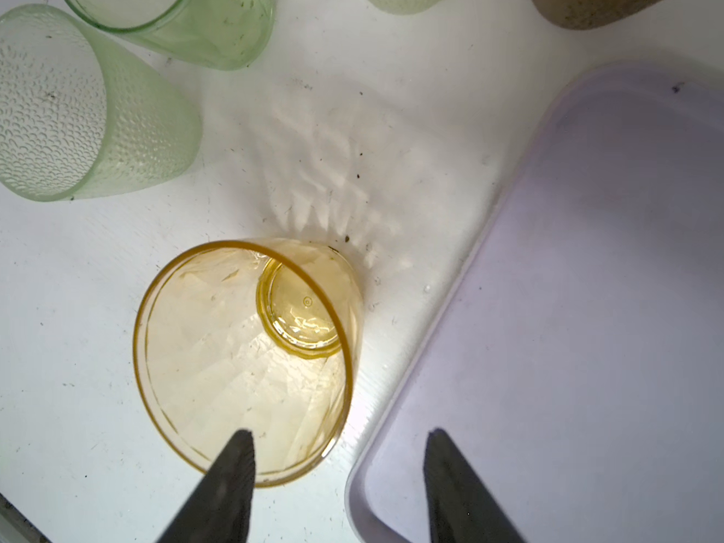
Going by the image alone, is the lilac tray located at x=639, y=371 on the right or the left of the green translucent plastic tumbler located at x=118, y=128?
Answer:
Right
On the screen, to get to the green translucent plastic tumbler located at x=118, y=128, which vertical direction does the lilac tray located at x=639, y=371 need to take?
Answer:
Up
